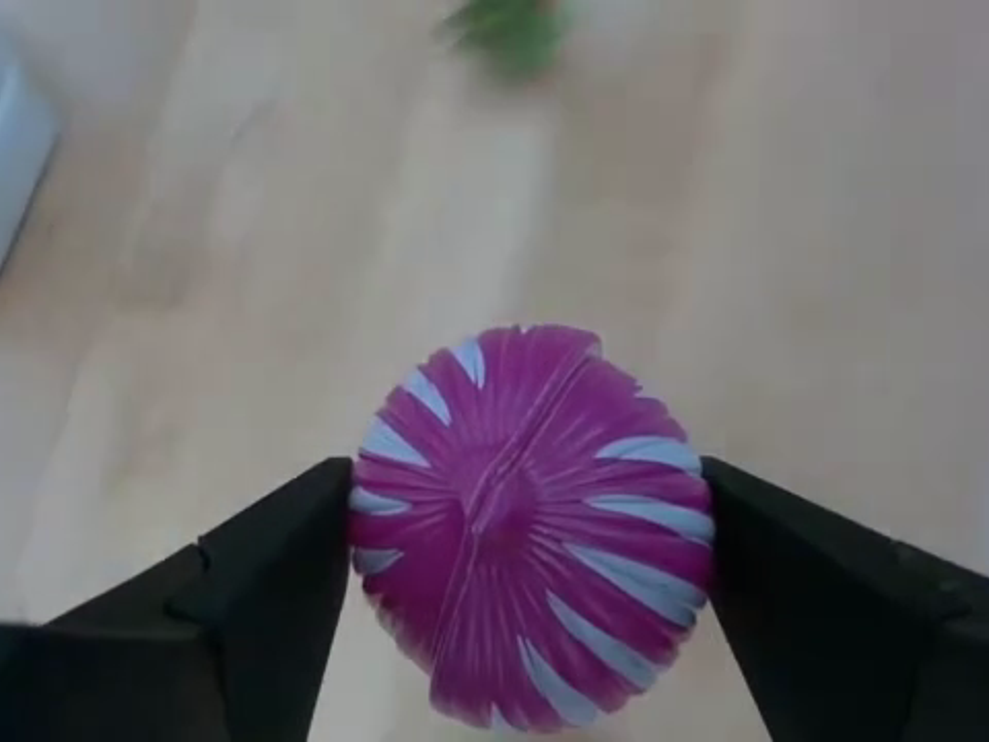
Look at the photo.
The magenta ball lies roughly 2.4 cm from the fingertips.
